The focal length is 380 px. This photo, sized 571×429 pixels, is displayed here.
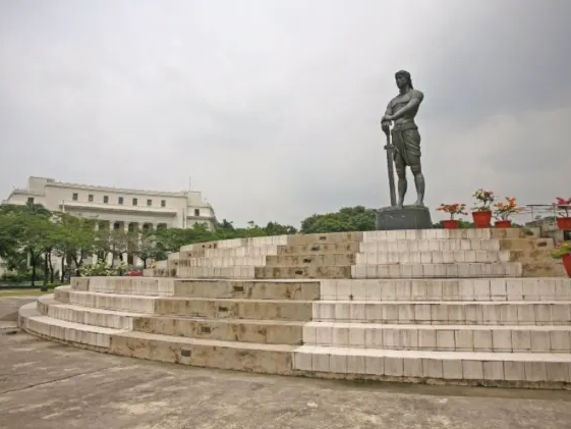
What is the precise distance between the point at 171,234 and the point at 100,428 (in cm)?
5049

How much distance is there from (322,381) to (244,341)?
1.49 m

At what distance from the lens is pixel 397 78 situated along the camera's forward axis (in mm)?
11774

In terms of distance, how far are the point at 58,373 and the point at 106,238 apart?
4497cm

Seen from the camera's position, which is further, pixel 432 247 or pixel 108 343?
pixel 432 247

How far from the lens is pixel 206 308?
6.77 metres

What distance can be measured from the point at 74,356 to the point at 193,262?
16.3 feet

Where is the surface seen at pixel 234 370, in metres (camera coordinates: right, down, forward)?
(-0.72, 2.22, 5.46)

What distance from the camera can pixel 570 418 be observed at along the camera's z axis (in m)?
3.58

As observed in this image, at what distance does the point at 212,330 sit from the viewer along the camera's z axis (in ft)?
20.2

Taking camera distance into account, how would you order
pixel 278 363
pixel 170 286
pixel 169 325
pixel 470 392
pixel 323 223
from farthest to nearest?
1. pixel 323 223
2. pixel 170 286
3. pixel 169 325
4. pixel 278 363
5. pixel 470 392

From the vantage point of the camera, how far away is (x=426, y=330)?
5286mm

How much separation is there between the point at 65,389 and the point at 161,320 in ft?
7.03

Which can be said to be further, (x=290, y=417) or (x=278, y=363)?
(x=278, y=363)

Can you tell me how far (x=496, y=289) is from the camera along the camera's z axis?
6.07 metres

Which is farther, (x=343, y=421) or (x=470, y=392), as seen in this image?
(x=470, y=392)

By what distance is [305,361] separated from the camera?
5.16 m

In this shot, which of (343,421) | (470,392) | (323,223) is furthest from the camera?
(323,223)

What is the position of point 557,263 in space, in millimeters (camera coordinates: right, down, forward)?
(5280, 952, 7492)

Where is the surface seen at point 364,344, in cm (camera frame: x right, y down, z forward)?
(113, 185, 546)

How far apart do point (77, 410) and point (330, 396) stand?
2654 mm

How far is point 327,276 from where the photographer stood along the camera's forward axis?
797cm

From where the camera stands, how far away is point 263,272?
8.63 metres
